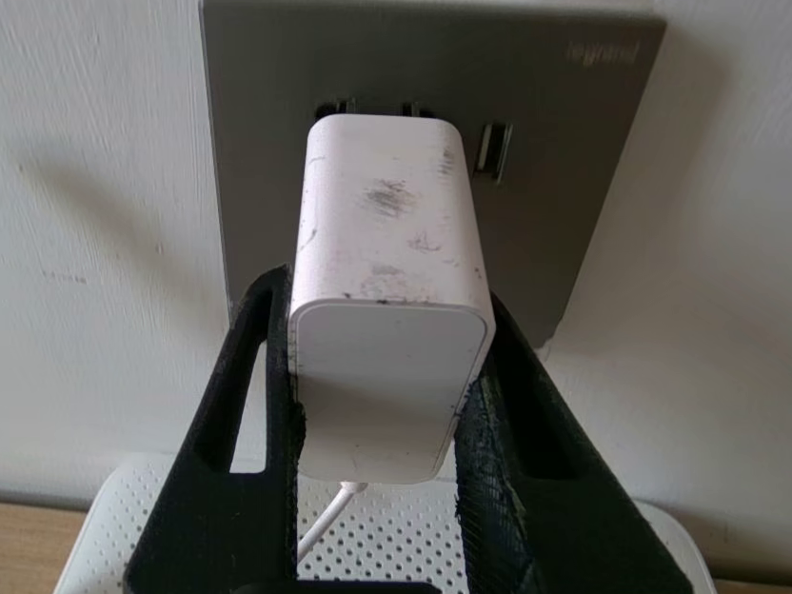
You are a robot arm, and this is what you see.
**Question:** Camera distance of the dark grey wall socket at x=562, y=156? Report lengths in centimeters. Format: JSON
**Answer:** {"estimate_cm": 12.1}

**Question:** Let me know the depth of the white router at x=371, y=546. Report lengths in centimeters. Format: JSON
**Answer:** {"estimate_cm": 19.5}

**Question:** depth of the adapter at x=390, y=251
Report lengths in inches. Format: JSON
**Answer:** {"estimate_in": 3.6}

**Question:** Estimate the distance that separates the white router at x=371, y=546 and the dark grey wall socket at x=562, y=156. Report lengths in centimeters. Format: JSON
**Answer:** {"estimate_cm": 13.2}

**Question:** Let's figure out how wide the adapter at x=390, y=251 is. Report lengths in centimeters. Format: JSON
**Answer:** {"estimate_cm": 2.9}

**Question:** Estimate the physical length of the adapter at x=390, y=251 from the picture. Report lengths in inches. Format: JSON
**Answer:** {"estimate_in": 2.7}

